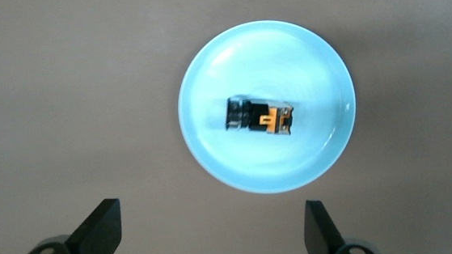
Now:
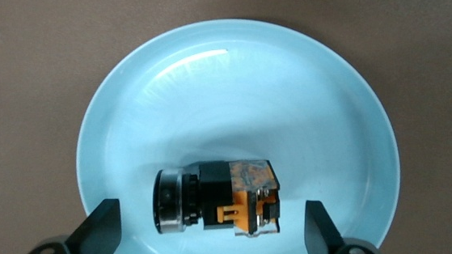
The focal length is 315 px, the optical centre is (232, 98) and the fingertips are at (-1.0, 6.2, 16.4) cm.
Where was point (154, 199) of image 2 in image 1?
[227, 109]
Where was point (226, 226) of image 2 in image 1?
[262, 128]
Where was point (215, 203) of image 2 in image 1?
[259, 113]
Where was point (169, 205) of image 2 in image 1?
[235, 113]
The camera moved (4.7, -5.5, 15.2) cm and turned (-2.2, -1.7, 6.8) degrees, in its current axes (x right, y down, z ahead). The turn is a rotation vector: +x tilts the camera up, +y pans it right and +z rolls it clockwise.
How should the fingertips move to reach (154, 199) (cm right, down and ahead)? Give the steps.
Same point in image 1: (227, 109)
Lens distortion: small
Without the rotation = (227, 109) rotated by (2.2, 1.7, -6.8) degrees = (237, 97)
Shift in y = 97 - 199 = -102 px
Pixels from centre = 97 - 98 = -1 px
Depth = (focal length × move down - pixels from centre × move ahead) / shift = (315 × (-5.5) - (-1) × 15.2) / (-102) = (-1732.5 - (-15.2)) / (-102) = -1717.3 / (-102) = 16.8 cm
Right of the camera = (x - centre x) × depth / focal length = (154 - 232) × 16.8 / 315 = -4.2 cm
Down from the camera = (y - centre y) × depth / focal length = (199 - 98) × 16.8 / 315 = 5.4 cm
Offset = (right, down, depth) - fingertips = (-4.2, 5.4, 16.8) - (-1.0, 6.2, 16.4) = (-3.2, -0.8, 0.4) cm
If I closed now, would that point be between the fingertips? maybe
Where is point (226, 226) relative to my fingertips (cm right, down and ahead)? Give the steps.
Same point in image 1: (262, 128)
Lens distortion: small
Without the rotation = (262, 128) rotated by (2.2, 1.7, -6.8) degrees = (274, 112)
Shift in y = 112 - 226 = -114 px
Pixels from centre = 112 - 98 = 14 px
Depth = (focal length × move down - pixels from centre × move ahead) / shift = (315 × (-5.5) - 14 × 15.2) / (-114) = (-1732.5 - 212.8) / (-114) = -1945.3 / (-114) = 17.1 cm
Right of the camera = (x - centre x) × depth / focal length = (226 - 232) × 17.1 / 315 = -0.3 cm
Down from the camera = (y - centre y) × depth / focal length = (226 - 98) × 17.1 / 315 = 6.9 cm
Offset = (right, down, depth) - fingertips = (-0.3, 6.9, 17.1) - (-1.0, 6.2, 16.4) = (0.7, 0.7, 0.7) cm
If I closed now, would that point be between the fingertips? maybe
